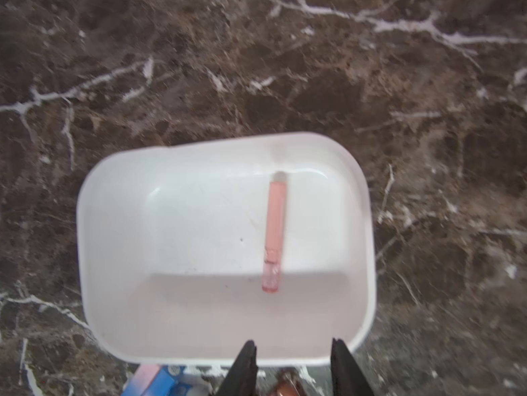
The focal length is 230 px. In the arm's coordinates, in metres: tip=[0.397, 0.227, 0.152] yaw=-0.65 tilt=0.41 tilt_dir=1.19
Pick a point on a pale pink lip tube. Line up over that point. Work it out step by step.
Pale pink lip tube: at (274, 239)
Where the gripper would land: (310, 246)
Offset right in the picture ≈ -0.037 m
Offset up in the picture ≈ 0.007 m
Picture right, in the arm's axes = (cos(yaw), sin(yaw)) = (cos(-0.65), sin(-0.65)) = (0.796, -0.605)
Picture up, in the arm's axes = (-sin(yaw), cos(yaw)) = (0.605, 0.796)
Move = offset right × picture right + offset up × picture up = -0.037 × (0.796, -0.605) + 0.007 × (0.605, 0.796) = (-0.025, 0.028) m
New position = tip + move = (0.397, 0.227) + (-0.025, 0.028) = (0.372, 0.255) m
Distance to move = √((-0.025)² + 0.028²) = 0.038 m
Already lined up (within 0.02 m)? 0.038 ≥ 0.02, so no
